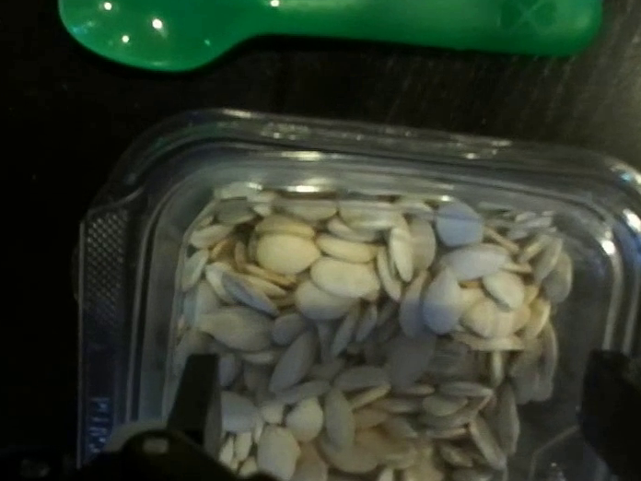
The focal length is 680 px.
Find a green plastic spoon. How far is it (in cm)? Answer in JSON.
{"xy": [157, 12], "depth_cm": 19.9}
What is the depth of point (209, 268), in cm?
18.4
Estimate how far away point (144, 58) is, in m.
0.204
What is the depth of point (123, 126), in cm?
21.8
